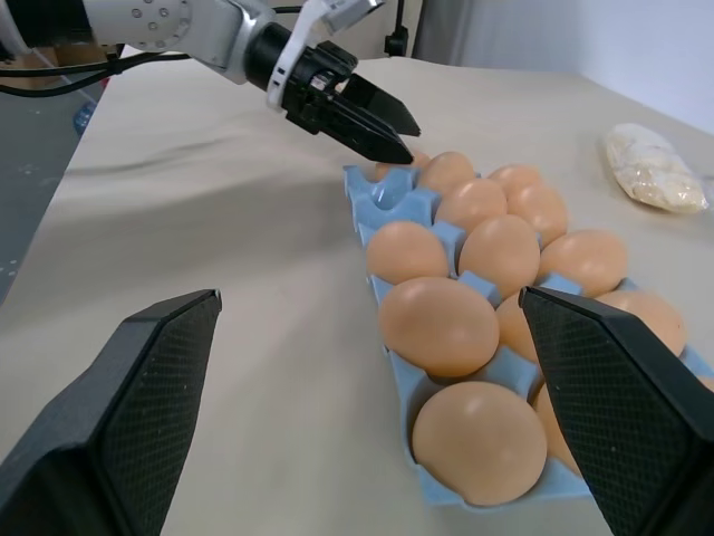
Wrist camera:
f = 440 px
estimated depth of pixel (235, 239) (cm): 29.7
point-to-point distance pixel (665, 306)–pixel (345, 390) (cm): 16.9
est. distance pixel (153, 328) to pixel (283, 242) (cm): 22.9
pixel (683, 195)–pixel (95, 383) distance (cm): 48.8
